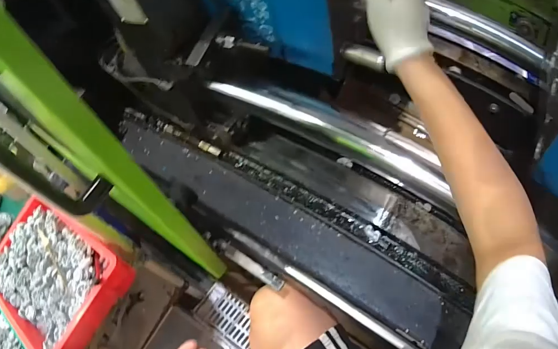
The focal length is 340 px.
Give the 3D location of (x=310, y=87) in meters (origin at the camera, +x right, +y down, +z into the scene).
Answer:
(0.082, -0.210, 0.813)

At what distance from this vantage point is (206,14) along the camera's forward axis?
1.517 feet

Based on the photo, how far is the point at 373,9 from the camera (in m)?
0.29

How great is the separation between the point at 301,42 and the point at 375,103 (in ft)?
1.27

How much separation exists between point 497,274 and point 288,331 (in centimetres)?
31.9

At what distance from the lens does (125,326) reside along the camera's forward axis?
757mm

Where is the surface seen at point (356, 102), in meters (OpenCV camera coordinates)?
(0.192, -0.176, 0.814)

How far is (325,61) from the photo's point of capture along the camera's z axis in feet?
1.60

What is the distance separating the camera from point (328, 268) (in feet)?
1.75

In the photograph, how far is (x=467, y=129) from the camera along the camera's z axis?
28.1 centimetres

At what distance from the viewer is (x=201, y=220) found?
49.6 centimetres

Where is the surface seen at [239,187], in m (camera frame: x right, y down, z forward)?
(-0.072, 0.023, 0.621)

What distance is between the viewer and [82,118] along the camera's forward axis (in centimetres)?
22.1

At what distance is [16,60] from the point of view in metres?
0.16

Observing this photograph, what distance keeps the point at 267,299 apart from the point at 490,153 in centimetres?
39.6
